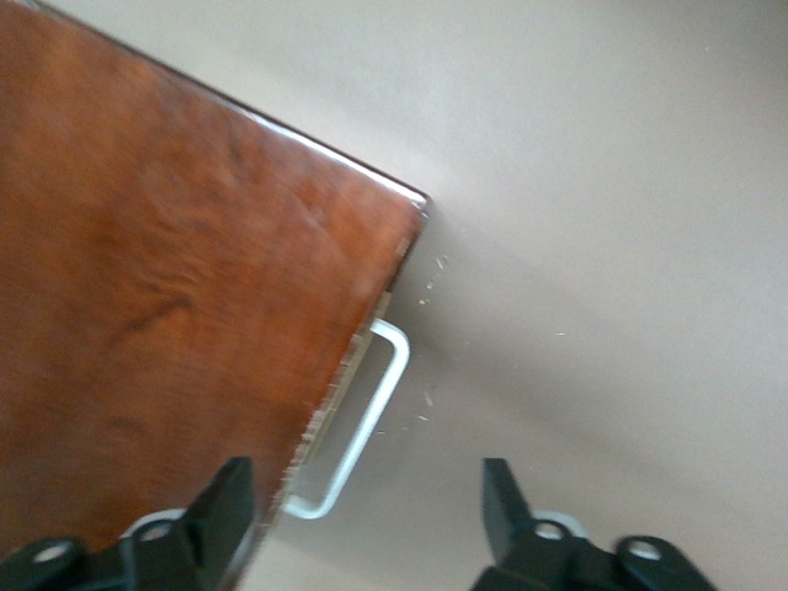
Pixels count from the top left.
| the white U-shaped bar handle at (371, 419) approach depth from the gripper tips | 33 cm |
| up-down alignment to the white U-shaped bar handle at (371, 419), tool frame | down: 9 cm |
